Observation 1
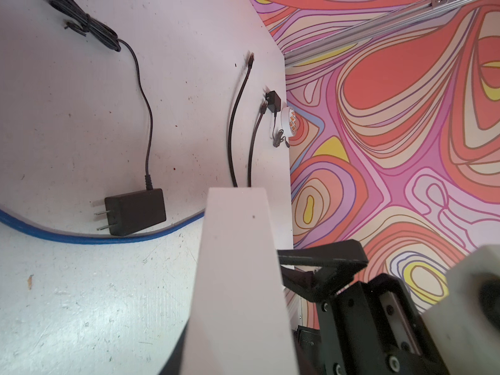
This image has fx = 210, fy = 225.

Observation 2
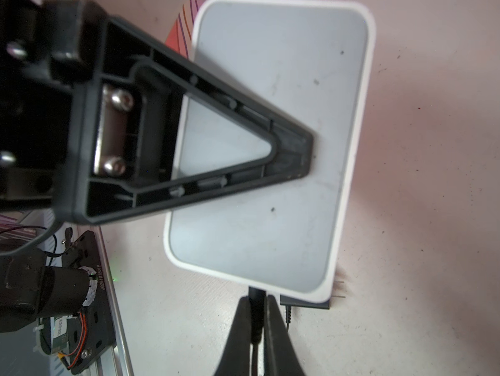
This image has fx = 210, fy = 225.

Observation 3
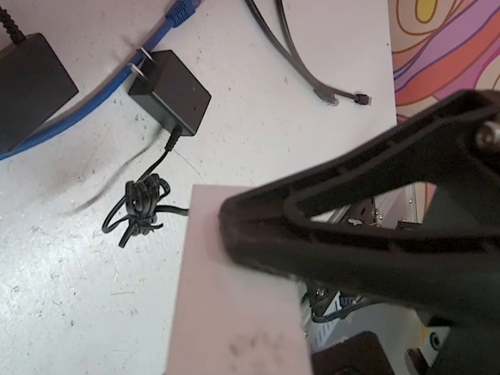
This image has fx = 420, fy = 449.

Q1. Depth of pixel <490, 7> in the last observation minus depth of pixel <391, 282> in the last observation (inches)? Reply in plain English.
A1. Subtracting the depth of pixel <391, 282> in the last observation from that of pixel <490, 7> in the last observation gives 21.4 inches.

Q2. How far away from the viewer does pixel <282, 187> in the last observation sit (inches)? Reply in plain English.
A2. Pixel <282, 187> in the last observation is at a depth of 3.6 inches.

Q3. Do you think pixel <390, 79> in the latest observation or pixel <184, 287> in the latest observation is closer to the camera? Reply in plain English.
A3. Of the two, pixel <390, 79> in the latest observation and pixel <184, 287> in the latest observation, the one nearest the camera is pixel <184, 287> in the latest observation.

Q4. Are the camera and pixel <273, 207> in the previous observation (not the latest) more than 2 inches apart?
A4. yes

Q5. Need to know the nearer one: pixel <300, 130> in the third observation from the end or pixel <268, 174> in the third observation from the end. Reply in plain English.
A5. Comparing pixel <300, 130> in the third observation from the end with pixel <268, 174> in the third observation from the end, the nearer to the camera is pixel <268, 174> in the third observation from the end.

